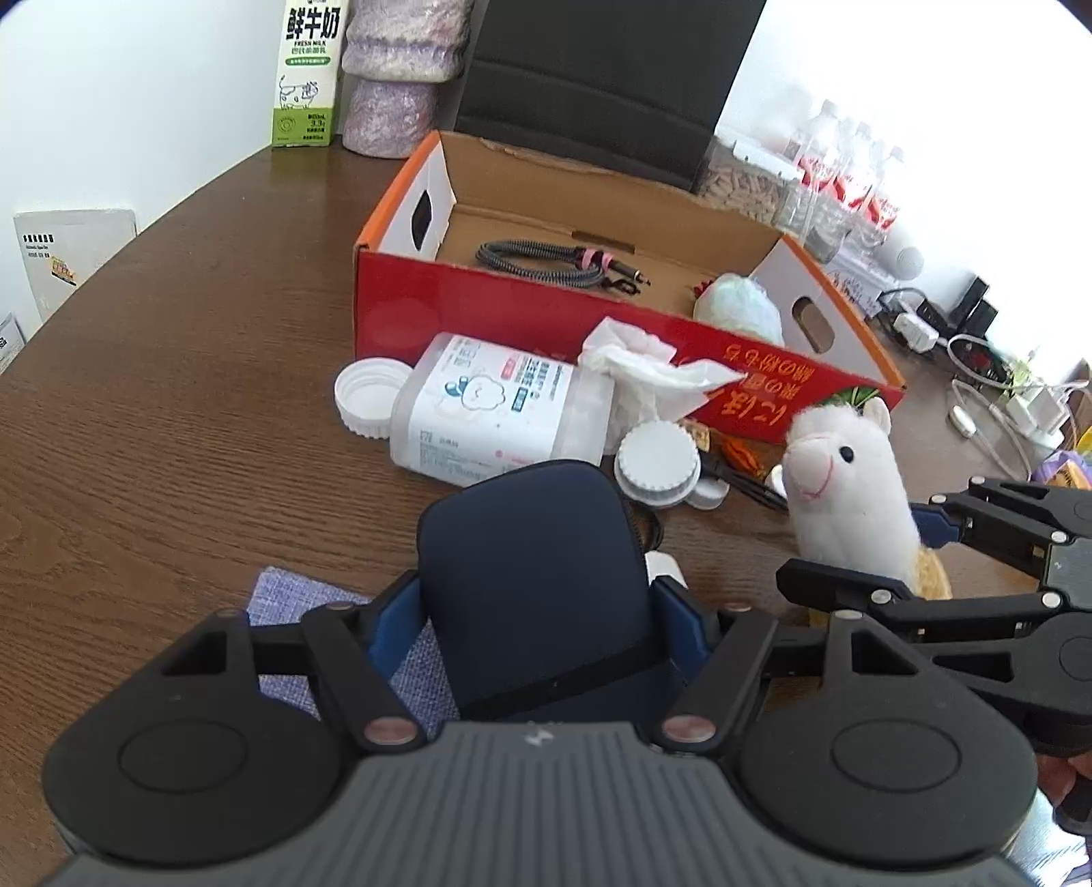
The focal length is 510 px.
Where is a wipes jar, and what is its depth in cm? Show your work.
Location: (479, 411)
Opposite edges: (398, 394), (603, 447)
Apparent size = √((603 - 398)² + (447 - 394)²) = 212 px
Physical size ≈ 8.3 cm
Distance = focal length · physical size / apparent size = 510 · 8.3 / 212 = 20.0 cm
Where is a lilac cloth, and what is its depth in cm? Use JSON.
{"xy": [282, 595], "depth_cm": 16.4}
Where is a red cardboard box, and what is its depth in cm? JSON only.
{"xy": [464, 192], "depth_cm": 38.7}
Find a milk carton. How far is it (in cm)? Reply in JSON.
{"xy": [312, 106], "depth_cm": 42.7}
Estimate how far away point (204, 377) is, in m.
0.223
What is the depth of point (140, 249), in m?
0.281
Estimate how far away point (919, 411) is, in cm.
42.1
